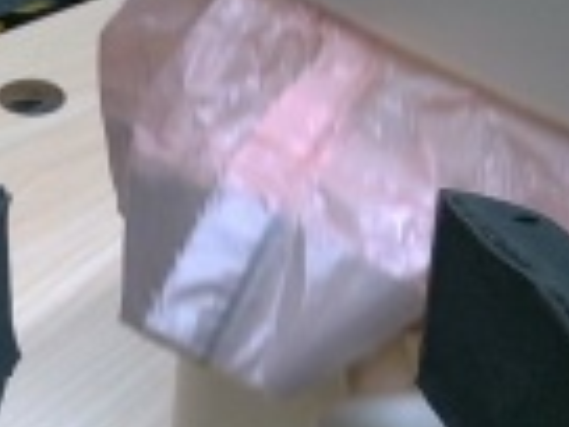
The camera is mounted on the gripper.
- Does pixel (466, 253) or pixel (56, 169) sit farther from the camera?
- Pixel (56, 169)
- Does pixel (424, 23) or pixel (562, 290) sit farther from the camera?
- Pixel (424, 23)
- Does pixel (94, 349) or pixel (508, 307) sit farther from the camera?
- Pixel (94, 349)
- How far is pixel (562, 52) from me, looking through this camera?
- Approximately 15.9 centimetres
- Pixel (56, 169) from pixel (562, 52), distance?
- Approximately 46.0 centimetres
